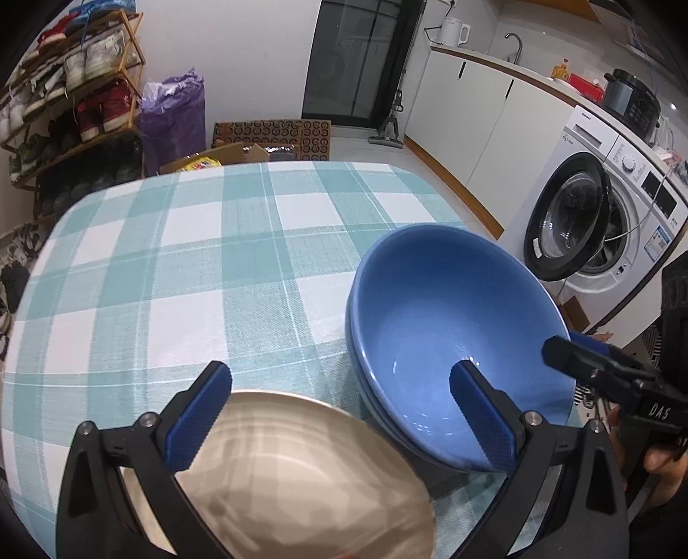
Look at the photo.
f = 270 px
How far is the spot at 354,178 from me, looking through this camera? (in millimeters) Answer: 412 millimeters
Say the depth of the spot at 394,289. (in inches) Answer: 7.4 inches
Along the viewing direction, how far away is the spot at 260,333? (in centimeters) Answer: 21.7 centimeters
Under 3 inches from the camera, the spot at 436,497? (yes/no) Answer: no
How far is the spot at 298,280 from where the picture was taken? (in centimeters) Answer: 26.0 centimeters
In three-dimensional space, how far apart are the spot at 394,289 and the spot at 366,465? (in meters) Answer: 0.126 meters
